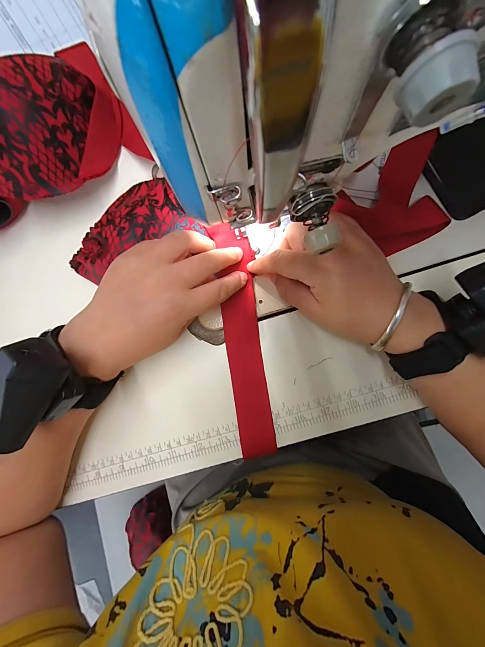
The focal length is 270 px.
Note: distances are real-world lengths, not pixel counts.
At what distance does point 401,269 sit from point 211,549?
295 mm

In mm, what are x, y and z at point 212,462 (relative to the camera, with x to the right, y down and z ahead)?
(-28, 134, 256)

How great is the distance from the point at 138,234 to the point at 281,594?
289mm

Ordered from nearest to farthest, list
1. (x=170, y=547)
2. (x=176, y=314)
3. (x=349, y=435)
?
(x=176, y=314) → (x=170, y=547) → (x=349, y=435)

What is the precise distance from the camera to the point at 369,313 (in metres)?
0.196

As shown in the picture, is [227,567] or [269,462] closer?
[227,567]

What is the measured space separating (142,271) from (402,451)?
0.402 metres

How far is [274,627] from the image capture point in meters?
0.165

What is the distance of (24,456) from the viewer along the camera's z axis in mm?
203

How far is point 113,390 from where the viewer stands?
0.263 m

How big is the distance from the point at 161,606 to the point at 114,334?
0.198 meters

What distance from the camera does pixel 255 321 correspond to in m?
0.248

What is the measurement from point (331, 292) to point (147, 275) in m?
0.136

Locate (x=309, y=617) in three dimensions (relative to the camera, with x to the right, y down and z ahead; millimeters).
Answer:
(43, 189, 171)

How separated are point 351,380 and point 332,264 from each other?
120mm

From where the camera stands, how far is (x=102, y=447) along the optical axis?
10.39 inches

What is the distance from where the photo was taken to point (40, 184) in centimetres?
23.0

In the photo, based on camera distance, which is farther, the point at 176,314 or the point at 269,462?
the point at 269,462

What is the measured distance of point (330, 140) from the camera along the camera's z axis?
9.9 cm

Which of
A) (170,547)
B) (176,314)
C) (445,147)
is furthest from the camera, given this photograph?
(445,147)

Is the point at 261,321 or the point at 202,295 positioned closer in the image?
the point at 202,295

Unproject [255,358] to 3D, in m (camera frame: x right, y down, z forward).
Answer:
(0.013, 0.033, 0.255)

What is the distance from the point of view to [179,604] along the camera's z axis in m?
0.190
